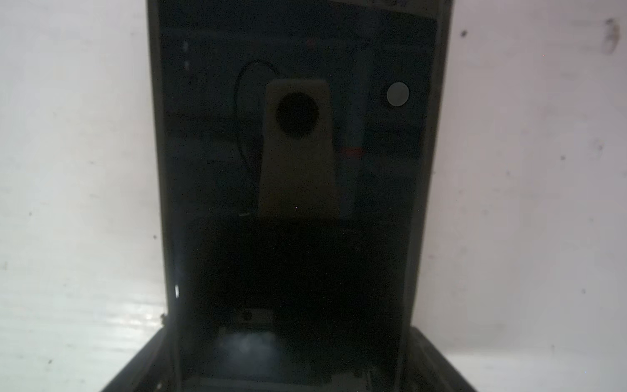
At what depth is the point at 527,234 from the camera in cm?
9.7

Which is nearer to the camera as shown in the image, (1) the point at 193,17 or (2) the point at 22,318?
(1) the point at 193,17

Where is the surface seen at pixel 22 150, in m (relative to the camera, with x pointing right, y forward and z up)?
(-0.090, 0.077, 0.013)

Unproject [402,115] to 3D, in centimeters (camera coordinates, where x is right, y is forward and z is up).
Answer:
(2.4, 7.8, 2.0)

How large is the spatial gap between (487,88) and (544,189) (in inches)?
1.36

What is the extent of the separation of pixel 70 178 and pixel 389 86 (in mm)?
99

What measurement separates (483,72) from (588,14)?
0.029 m

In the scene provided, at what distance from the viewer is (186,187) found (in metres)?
0.076

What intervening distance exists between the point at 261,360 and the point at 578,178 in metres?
0.109

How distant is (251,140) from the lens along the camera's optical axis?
75 mm

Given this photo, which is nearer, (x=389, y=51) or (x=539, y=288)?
(x=389, y=51)

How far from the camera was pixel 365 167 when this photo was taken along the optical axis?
80 millimetres

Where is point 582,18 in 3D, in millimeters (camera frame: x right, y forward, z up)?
(73, 82, 45)

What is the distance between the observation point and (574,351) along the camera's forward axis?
0.357 ft

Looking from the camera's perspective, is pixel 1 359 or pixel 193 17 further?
pixel 1 359

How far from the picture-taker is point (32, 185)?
0.263 feet

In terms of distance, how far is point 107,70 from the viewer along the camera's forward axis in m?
0.074

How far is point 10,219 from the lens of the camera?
0.270ft

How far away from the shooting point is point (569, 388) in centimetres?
11.3

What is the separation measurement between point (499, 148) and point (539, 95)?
0.054ft

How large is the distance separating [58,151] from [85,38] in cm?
3.3
